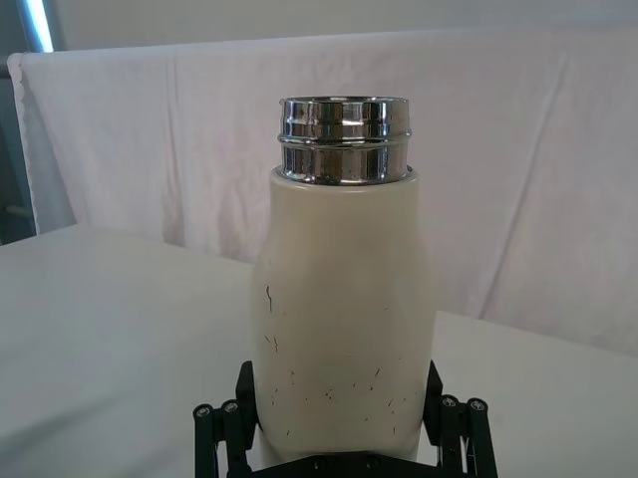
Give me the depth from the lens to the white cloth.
16.5 inches.
